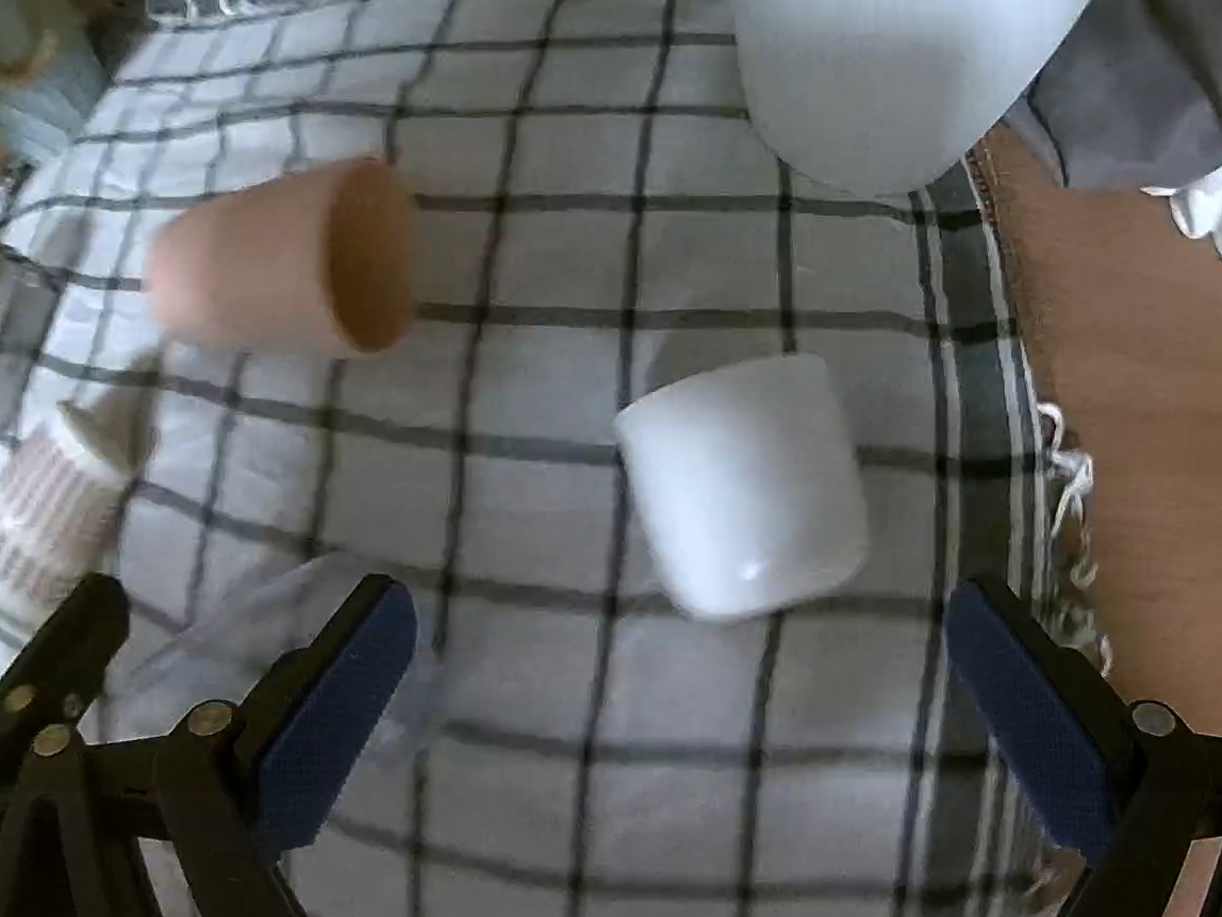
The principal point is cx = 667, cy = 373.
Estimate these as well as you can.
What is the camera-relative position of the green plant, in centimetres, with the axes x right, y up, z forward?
(6.5, 11.4, 16.6)

